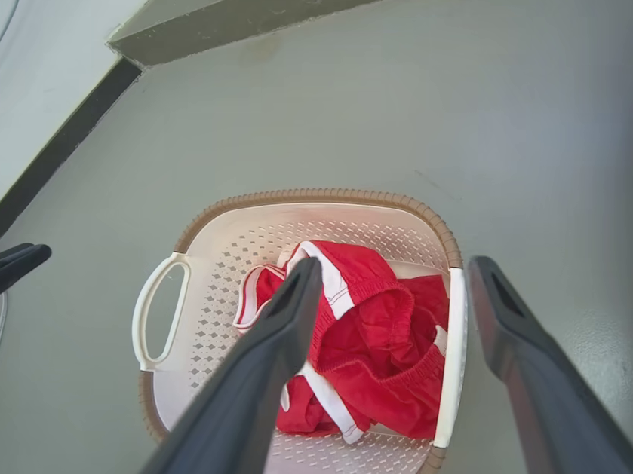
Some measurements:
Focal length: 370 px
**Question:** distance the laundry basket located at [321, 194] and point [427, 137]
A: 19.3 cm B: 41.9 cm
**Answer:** A

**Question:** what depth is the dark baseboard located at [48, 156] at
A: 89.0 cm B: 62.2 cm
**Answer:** A

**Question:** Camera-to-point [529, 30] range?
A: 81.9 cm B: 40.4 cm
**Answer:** B

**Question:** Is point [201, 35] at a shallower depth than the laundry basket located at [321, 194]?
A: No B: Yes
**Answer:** A

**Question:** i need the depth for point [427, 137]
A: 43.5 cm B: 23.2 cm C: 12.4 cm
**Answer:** A

